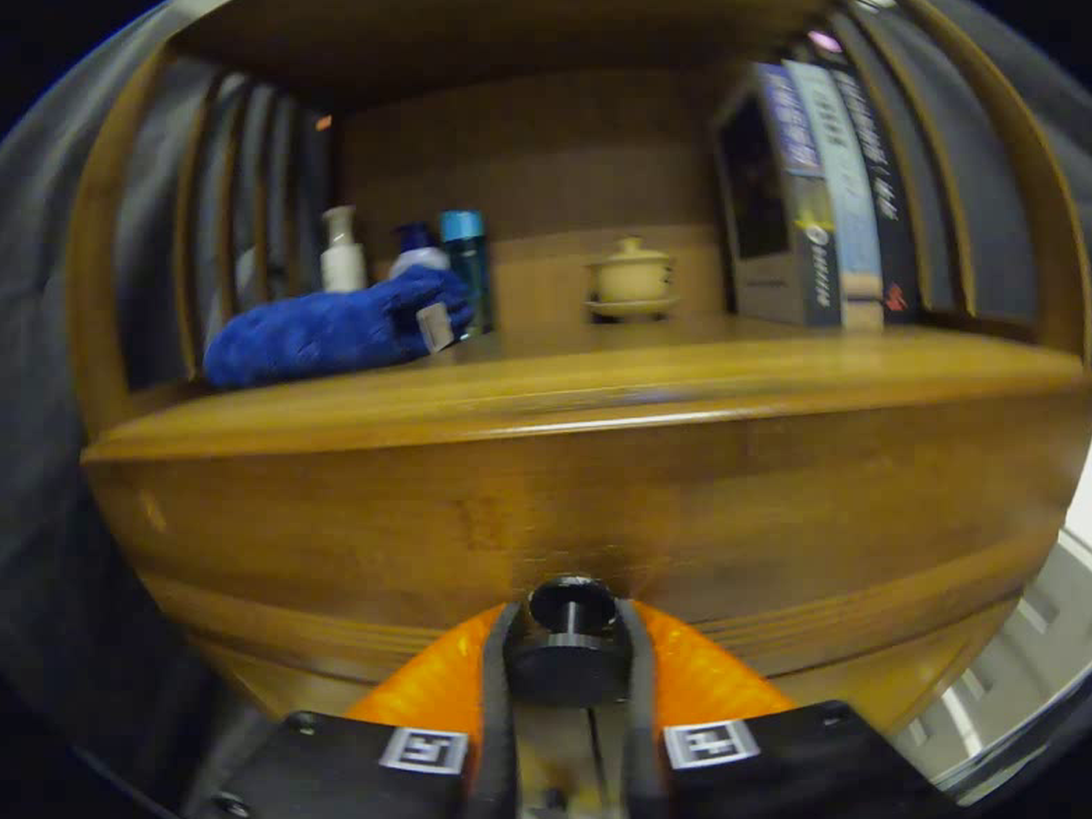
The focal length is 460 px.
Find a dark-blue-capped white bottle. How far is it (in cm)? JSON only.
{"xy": [419, 246], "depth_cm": 40.7}
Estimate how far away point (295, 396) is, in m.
0.191
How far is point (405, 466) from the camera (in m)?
0.128
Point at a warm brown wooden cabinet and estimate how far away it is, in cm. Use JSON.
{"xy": [585, 523], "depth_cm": 13.4}
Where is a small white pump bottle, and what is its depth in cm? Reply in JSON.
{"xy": [342, 252], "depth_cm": 41.0}
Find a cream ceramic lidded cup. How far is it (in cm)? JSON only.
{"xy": [631, 274], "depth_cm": 37.5}
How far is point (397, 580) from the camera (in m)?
0.143
